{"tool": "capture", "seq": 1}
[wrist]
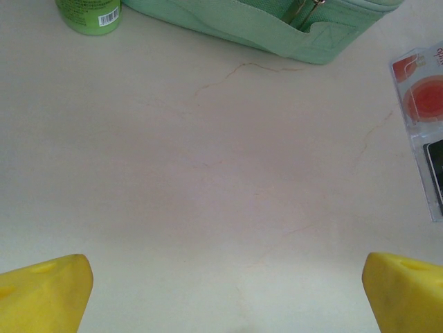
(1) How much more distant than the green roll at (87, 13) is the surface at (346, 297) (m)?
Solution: around 0.039m
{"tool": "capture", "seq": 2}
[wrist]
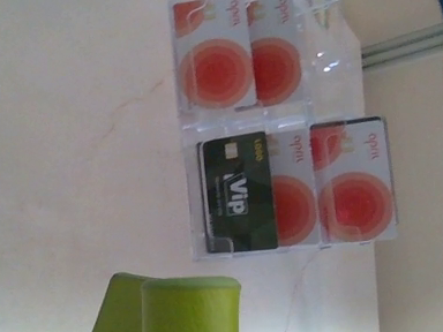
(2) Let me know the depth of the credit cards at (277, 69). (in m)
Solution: around 0.355m
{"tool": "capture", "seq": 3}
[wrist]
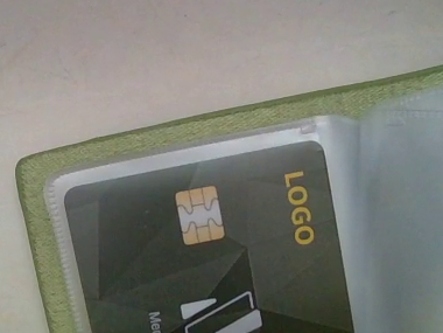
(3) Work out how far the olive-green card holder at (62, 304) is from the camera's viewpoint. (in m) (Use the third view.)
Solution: around 0.098m
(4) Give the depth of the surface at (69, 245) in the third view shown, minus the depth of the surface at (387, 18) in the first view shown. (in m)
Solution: -0.261m
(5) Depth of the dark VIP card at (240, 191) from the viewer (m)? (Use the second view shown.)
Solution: around 0.333m
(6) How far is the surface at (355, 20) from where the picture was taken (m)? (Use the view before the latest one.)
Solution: around 0.796m
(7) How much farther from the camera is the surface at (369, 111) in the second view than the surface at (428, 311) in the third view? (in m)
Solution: 0.754m
